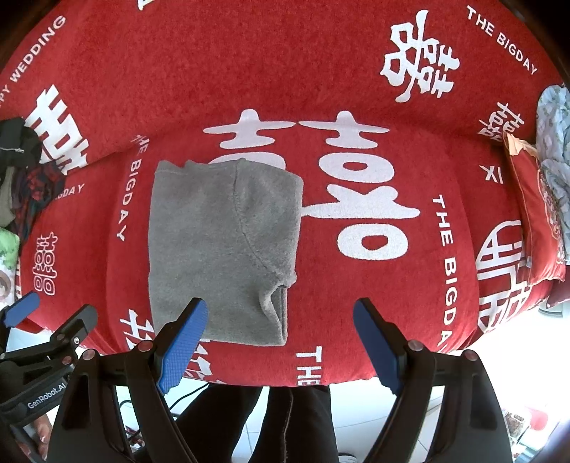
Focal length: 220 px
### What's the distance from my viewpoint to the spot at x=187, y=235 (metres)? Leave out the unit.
0.334

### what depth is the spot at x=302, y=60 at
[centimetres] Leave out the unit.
29.2

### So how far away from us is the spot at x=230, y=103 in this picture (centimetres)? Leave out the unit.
39.1

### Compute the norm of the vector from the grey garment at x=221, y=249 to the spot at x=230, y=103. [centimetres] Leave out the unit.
31.3

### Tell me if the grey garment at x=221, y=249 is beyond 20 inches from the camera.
nope

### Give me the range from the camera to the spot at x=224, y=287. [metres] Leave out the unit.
0.300

